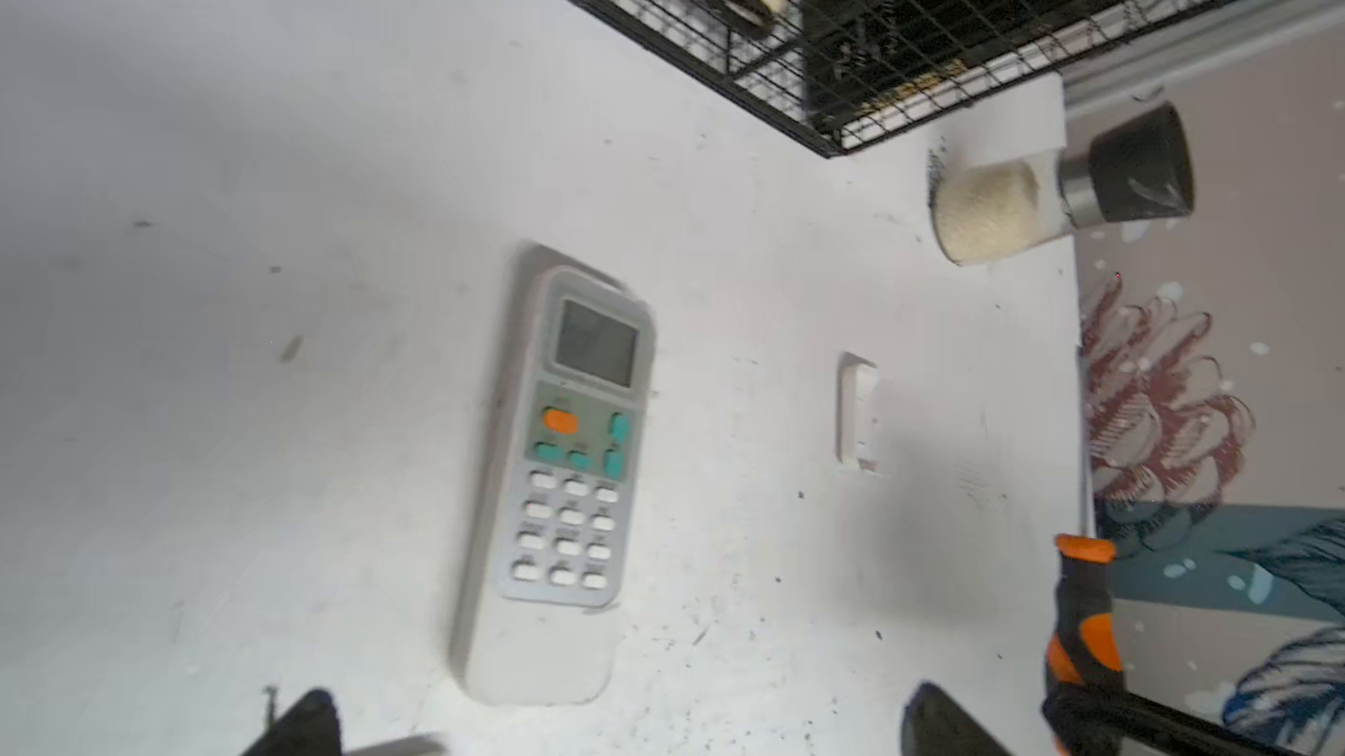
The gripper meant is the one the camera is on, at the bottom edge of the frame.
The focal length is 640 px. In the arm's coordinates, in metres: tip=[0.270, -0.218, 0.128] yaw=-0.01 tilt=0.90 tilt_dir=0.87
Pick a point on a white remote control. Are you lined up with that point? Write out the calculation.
White remote control: pixel (537, 633)
Spot straight below the gripper: (352, 600)
Error right in the image ≈ 0.053 m
Error up in the image ≈ -0.013 m
Image right, in the arm's axes = (cos(yaw), sin(yaw)) = (cos(-0.01), sin(-0.01)) = (1.000, -0.010)
Image up, in the arm's axes = (-sin(yaw), cos(yaw)) = (0.010, 1.000)
Move = error right * image right + error up * image up = 0.053 * (1.000, -0.010) + (-0.013) * (0.010, 1.000) = (0.053, -0.014) m
Goal = tip + move = (0.270, -0.218) + (0.053, -0.014) = (0.323, -0.232) m
Length of the move = sqrt(0.053^2 + (-0.014)^2) = 0.055 m
Lined up (within 0.02 m)? 0.055 >= 0.02, so no
